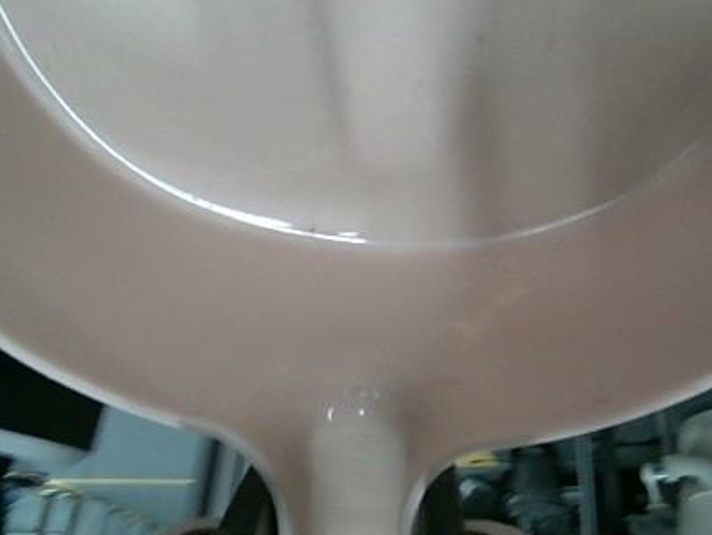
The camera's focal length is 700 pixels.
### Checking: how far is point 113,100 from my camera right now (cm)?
Somewhere near 18.3cm.

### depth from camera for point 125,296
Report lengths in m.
Depth: 0.167m.

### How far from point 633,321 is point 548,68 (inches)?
Just about 2.6in.

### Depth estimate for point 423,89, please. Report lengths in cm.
Maybe 17.7cm.

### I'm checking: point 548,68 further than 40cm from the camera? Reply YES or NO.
NO

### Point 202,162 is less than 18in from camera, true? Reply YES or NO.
YES

